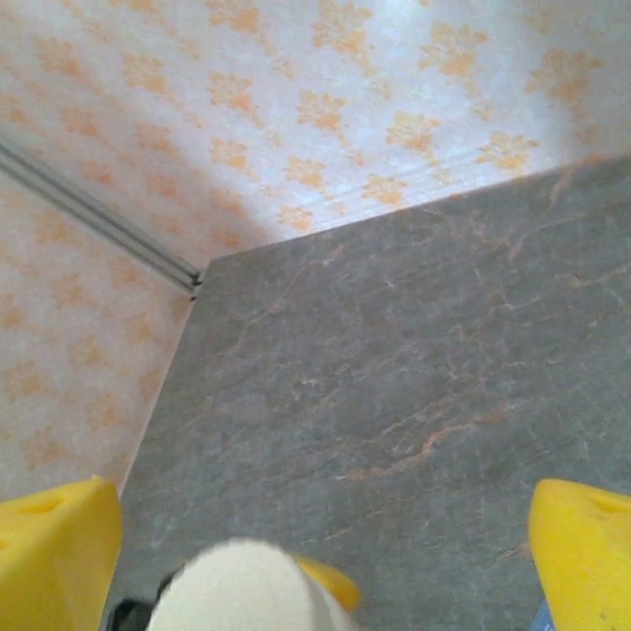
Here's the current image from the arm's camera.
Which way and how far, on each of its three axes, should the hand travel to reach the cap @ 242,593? Left by 1.9 centimetres / down by 3.6 centimetres / forward by 0.8 centimetres
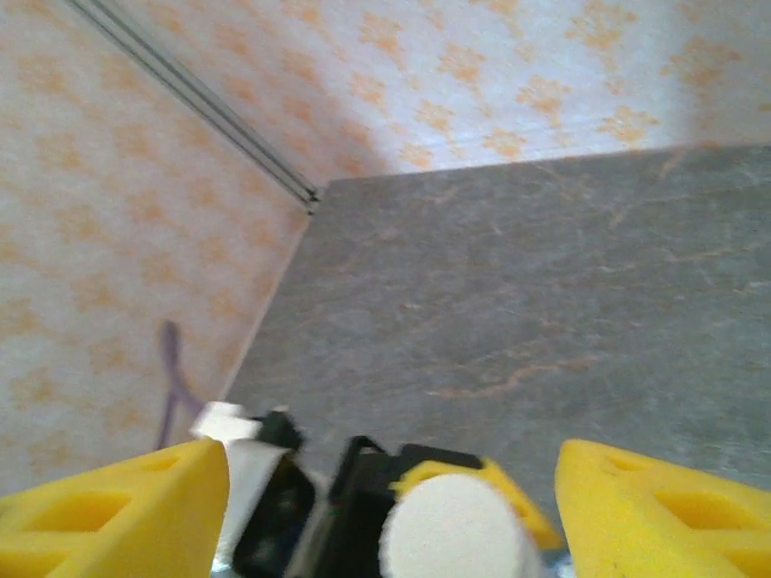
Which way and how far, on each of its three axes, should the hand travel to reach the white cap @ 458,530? Right by 1.9 centimetres / down by 4.9 centimetres / forward by 2.1 centimetres
